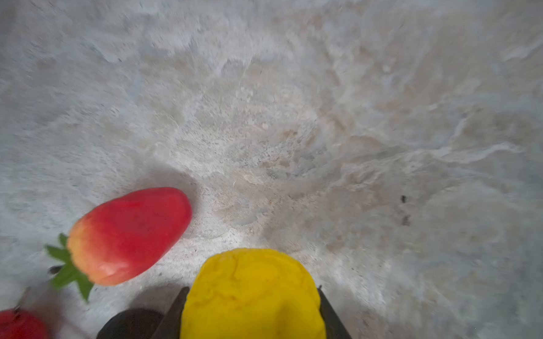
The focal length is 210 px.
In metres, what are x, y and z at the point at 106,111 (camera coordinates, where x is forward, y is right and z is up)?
(0.158, -0.129, 0.042)

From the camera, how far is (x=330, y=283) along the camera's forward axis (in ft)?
0.543

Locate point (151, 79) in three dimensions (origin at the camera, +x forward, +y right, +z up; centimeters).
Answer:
(16.4, -9.6, 6.7)

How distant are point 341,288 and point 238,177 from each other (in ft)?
0.388

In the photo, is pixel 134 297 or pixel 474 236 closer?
pixel 134 297

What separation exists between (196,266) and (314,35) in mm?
203

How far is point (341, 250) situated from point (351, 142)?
8.4cm

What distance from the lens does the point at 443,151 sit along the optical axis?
0.185 m

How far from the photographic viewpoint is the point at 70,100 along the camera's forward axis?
0.513ft

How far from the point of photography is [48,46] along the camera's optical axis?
0.159 m

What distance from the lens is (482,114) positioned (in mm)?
192

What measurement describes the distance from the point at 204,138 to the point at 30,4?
16.9 cm

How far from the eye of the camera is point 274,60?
17.6 centimetres

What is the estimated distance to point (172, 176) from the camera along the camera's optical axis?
159 millimetres

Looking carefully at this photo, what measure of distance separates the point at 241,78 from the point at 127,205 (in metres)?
0.121

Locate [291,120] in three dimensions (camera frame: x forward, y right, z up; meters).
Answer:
(0.172, 0.016, 0.037)

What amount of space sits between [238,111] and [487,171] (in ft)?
0.728

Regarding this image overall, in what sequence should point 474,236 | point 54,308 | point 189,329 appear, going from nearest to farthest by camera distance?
point 189,329
point 54,308
point 474,236

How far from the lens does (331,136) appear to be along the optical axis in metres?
0.175

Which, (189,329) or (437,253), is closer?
(189,329)

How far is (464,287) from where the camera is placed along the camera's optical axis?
7.00 inches

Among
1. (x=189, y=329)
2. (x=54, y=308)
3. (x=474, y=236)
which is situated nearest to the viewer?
(x=189, y=329)

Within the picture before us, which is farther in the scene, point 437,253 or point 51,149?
point 437,253
